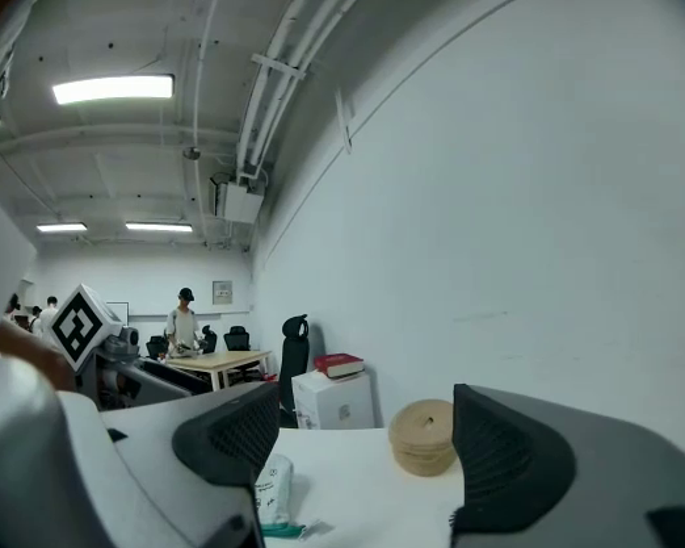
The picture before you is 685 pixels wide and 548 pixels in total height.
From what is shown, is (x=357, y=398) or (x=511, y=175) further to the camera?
(x=357, y=398)

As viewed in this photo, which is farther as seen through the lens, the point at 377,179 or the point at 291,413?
the point at 291,413

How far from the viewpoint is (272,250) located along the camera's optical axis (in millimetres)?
2895

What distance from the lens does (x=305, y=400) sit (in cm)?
79.2

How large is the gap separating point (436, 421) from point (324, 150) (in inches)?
73.70

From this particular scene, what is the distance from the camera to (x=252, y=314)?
472.5 cm

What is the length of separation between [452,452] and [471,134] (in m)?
0.87

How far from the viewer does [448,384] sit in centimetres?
53.2

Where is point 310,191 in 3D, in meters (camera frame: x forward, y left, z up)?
(1.643, 0.279, 0.705)

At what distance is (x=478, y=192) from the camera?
0.49 meters

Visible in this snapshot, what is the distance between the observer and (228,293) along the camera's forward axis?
4681 millimetres

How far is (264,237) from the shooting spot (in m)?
3.55

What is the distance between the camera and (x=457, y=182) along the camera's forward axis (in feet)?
1.80

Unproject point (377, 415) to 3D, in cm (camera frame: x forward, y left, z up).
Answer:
(80.5, -15.5, -67.7)

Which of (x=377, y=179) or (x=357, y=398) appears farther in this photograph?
(x=377, y=179)

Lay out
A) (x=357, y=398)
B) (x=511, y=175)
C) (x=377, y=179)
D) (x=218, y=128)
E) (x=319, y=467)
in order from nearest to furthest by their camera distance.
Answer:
(x=319, y=467) → (x=511, y=175) → (x=357, y=398) → (x=377, y=179) → (x=218, y=128)

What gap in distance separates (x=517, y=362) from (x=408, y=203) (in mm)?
648

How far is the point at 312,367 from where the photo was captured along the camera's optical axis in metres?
1.46

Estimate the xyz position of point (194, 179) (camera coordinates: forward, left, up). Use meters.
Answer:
(2.892, 2.546, 1.637)

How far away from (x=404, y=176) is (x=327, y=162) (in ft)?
2.81

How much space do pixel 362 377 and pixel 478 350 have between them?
1.774ft

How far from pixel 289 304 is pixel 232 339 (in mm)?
2587

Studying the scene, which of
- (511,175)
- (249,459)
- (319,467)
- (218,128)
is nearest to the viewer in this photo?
(249,459)
